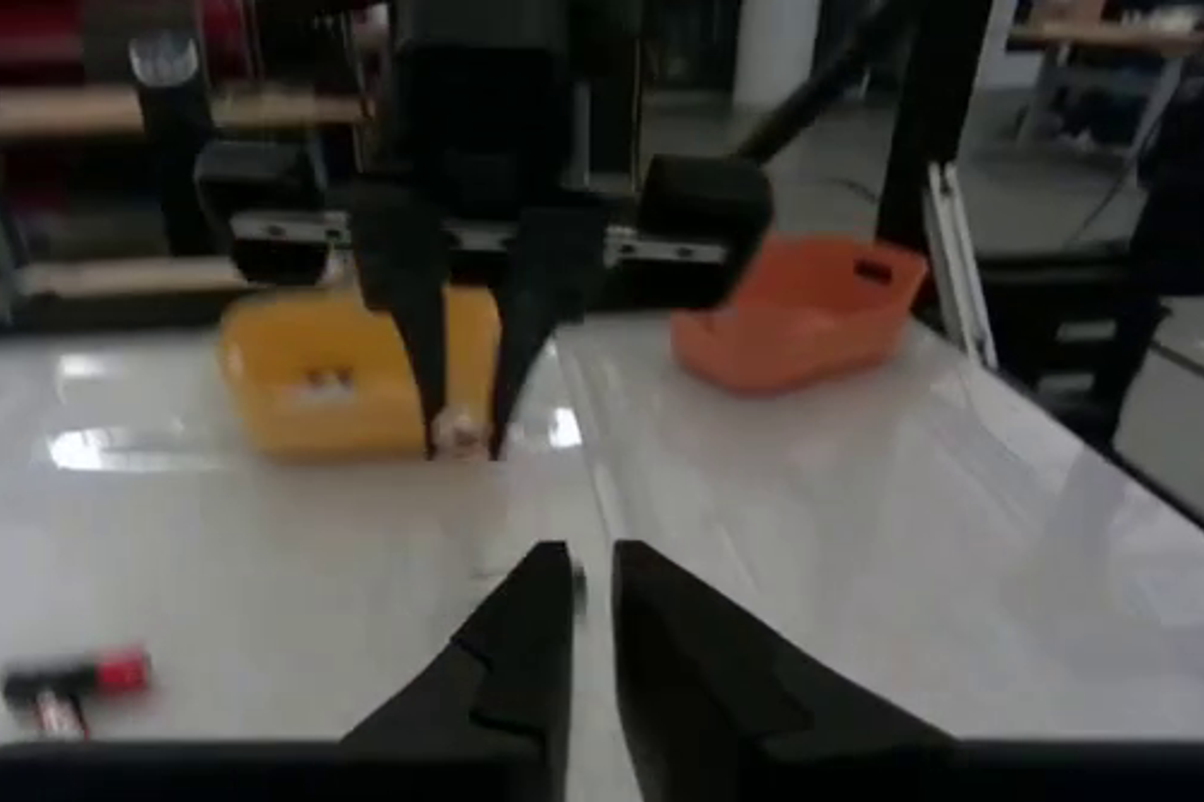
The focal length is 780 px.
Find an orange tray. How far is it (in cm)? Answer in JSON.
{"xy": [772, 337], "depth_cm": 45.0}
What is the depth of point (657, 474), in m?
0.41
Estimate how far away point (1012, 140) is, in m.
4.59
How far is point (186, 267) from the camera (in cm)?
71.1
